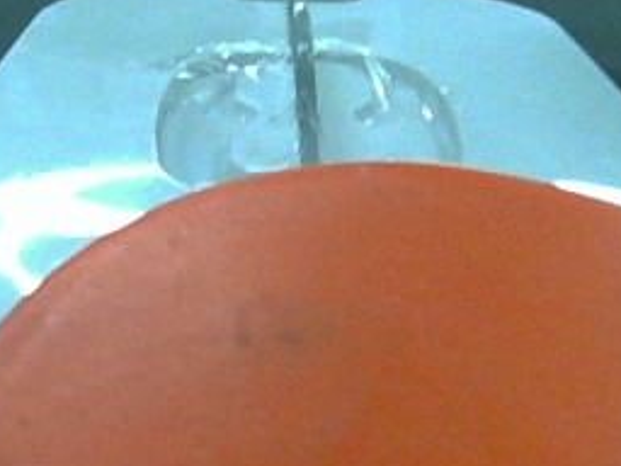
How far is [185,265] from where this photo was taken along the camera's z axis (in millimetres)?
80

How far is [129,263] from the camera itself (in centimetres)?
8.0

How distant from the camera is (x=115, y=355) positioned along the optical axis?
0.07m

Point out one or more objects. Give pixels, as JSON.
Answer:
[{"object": "lid", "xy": [161, 192]}]

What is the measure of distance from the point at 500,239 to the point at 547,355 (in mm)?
14

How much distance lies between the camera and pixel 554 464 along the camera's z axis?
0.07 metres

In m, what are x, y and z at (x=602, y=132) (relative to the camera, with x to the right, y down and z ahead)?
(0.098, -0.033, 0.344)

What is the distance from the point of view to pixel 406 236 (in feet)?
0.27

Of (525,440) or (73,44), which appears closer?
(525,440)

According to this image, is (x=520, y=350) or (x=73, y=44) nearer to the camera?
(x=520, y=350)

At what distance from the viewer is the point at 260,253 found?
81 millimetres

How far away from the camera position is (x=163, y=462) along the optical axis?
2.54 inches

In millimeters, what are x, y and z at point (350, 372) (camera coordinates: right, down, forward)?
(3, 10, 70)

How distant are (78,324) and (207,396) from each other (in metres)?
0.01

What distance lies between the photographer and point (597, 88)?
0.38 m

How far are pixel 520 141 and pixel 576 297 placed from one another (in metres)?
0.26
